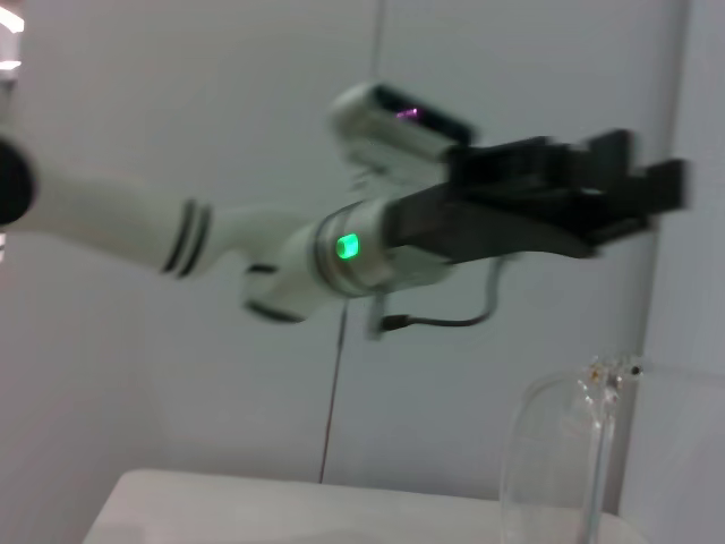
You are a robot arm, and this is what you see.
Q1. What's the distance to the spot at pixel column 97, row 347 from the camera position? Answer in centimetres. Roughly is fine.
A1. 78 cm

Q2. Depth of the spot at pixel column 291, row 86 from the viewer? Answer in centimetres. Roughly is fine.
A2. 77 cm

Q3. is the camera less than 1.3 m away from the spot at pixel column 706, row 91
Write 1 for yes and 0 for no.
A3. 1

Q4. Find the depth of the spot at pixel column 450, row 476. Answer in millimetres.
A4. 844 mm

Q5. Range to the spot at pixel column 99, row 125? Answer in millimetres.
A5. 753 mm

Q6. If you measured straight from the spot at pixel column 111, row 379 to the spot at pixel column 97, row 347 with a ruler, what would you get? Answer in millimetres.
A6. 40 mm

